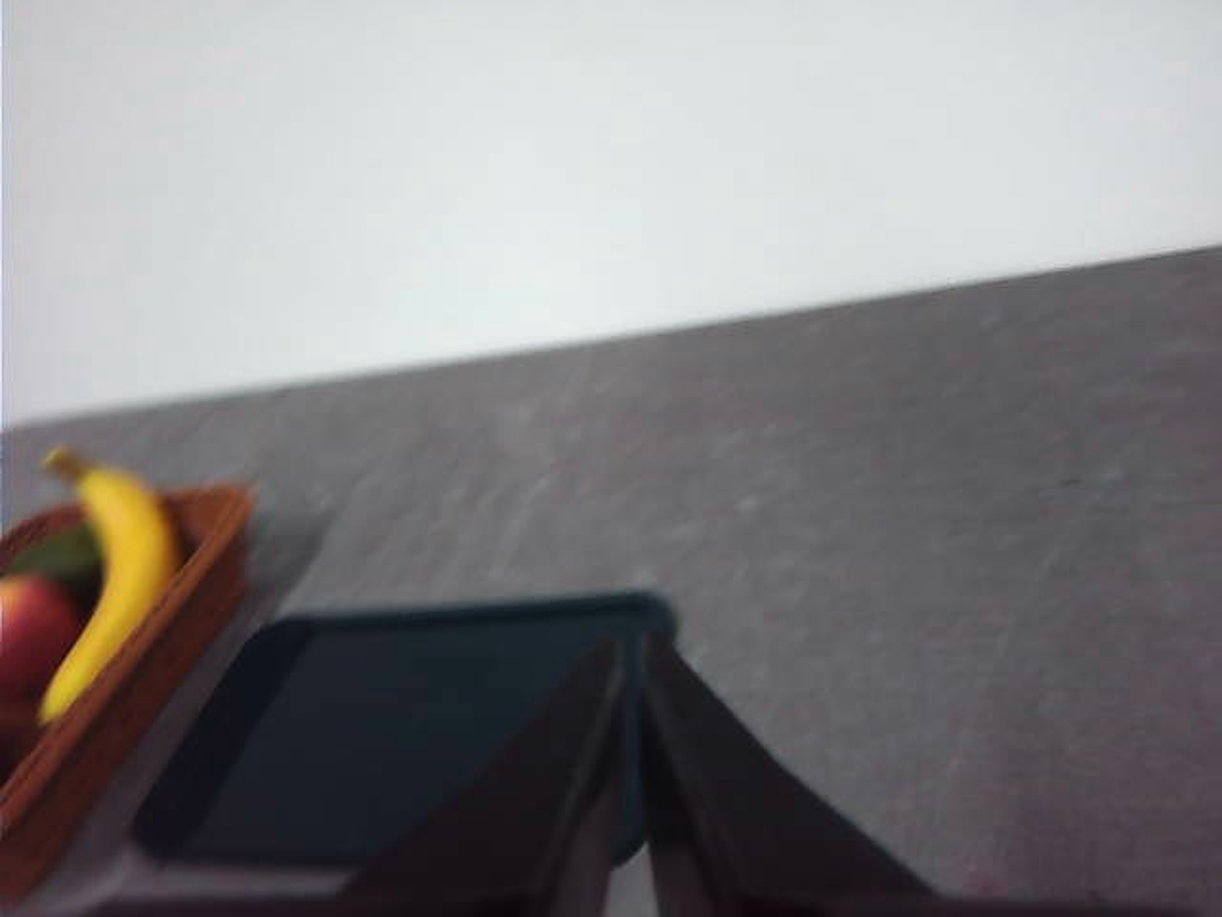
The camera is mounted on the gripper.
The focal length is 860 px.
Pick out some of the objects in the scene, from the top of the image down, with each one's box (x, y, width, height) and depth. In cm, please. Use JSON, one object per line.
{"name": "yellow banana", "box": [40, 447, 141, 277], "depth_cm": 53.6}
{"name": "brown basket", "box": [0, 485, 252, 419], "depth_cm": 43.4}
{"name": "green avocado", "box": [4, 523, 99, 94], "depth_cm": 55.5}
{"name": "red apple", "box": [0, 575, 82, 124], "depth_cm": 49.9}
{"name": "dark green tray", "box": [136, 592, 540, 273], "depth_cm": 45.5}

